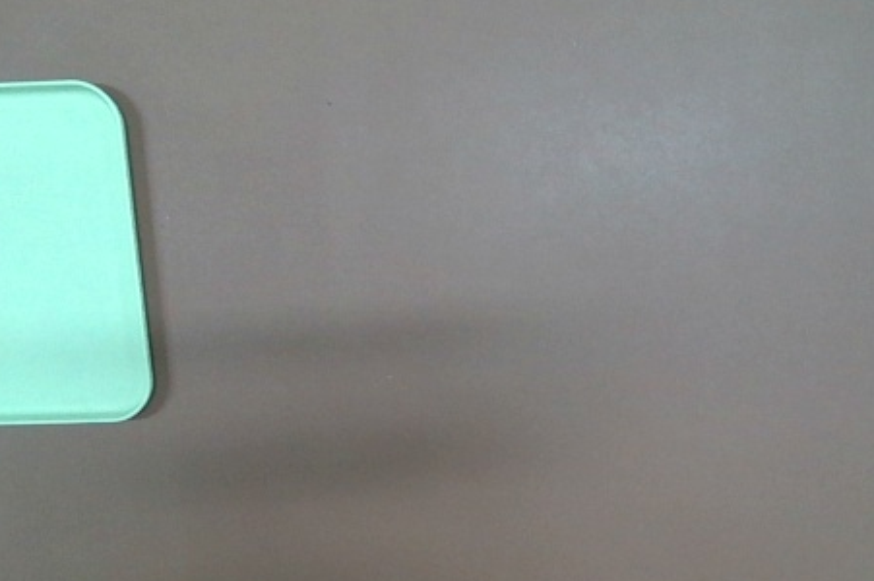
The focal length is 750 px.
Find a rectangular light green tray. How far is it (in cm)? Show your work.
Position in the image: (6, 266)
Edge pixels: (2, 83), (11, 422)
Apparent size = √((11 - 2)² + (422 - 83)²) = 339 px
True size ≈ 26.9 cm
Distance = focal length × true size / apparent size = 750 × 26.9 / 339 = 59.5 cm
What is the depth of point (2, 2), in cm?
56.0
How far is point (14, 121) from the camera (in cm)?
57.2
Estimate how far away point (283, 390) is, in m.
0.611
